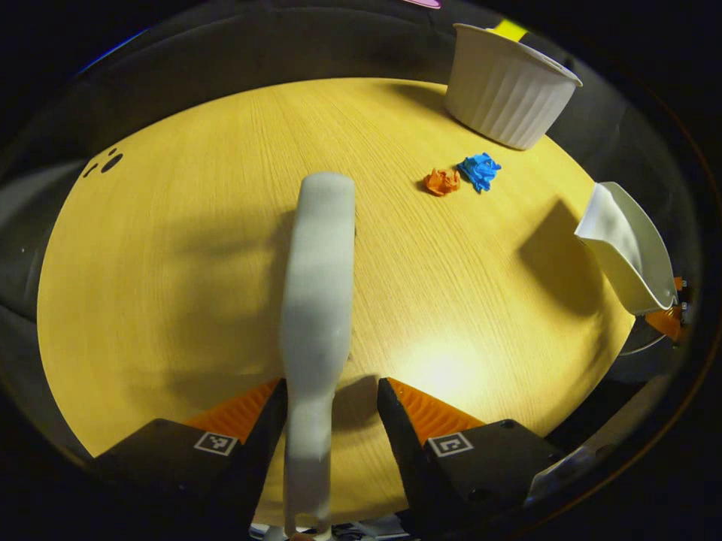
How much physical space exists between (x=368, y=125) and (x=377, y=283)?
0.754ft

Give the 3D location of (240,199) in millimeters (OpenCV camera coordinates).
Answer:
(-108, -75, 190)

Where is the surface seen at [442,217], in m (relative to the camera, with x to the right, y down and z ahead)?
(0.076, -0.055, 0.209)

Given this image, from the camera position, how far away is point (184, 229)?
173 millimetres

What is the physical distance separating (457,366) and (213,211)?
254 millimetres

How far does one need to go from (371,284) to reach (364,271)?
0.041 feet

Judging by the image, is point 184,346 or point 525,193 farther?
point 525,193

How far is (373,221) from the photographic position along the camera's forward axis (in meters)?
0.198

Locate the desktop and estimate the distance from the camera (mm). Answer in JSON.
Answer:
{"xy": [165, 248], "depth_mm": 164}

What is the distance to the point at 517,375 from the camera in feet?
0.528

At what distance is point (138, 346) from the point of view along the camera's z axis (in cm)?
12.9

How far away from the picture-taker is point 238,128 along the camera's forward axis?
22.9 cm

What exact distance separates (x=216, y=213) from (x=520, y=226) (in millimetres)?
310

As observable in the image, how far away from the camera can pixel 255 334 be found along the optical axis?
15.2 cm

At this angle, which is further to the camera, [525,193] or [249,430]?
[525,193]

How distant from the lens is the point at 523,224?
0.735 feet

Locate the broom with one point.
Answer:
[317,300]

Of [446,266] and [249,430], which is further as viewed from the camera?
[446,266]

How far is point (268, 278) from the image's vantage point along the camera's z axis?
0.551 feet
